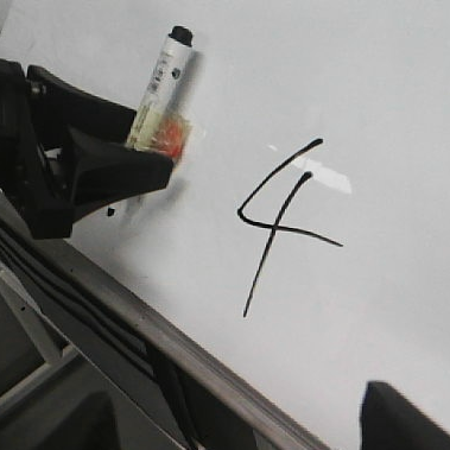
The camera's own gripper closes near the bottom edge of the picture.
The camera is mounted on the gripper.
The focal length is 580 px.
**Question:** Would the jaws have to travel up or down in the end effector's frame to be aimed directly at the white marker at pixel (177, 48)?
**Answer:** up

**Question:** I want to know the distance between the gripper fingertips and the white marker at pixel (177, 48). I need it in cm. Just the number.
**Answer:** 28.6

